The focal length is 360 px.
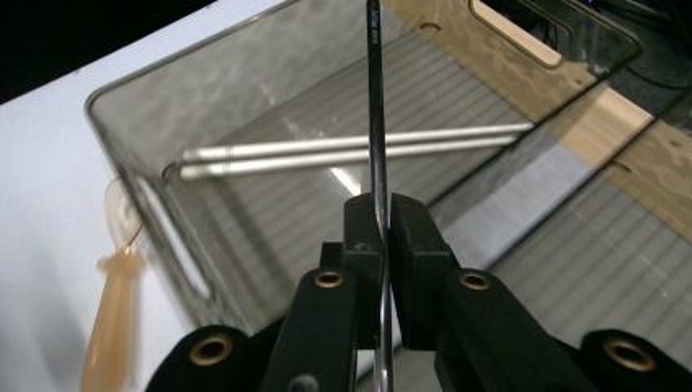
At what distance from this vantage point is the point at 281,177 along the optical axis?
0.241m

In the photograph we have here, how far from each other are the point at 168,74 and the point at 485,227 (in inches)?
8.21

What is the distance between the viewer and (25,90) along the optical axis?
29.4 centimetres

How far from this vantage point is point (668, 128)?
0.202 m

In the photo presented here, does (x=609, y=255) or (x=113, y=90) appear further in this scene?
(x=609, y=255)

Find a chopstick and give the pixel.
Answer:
(376, 90)

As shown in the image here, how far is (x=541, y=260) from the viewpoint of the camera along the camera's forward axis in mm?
213

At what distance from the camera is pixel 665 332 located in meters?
0.193

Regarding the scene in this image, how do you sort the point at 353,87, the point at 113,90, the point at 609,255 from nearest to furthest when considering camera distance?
the point at 113,90 < the point at 609,255 < the point at 353,87

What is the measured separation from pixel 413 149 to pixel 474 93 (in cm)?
7.0

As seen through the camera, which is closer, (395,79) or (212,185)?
(212,185)

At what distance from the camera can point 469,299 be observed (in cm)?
6.3

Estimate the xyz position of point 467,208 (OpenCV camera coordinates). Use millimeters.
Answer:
(77, 7, 222)

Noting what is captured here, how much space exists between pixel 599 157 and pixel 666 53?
51.47 inches

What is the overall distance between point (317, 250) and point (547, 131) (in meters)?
0.145

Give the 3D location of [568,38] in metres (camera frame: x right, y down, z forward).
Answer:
(0.135, -0.096, 0.213)

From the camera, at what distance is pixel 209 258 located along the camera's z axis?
0.219 metres

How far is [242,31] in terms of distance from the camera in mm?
208
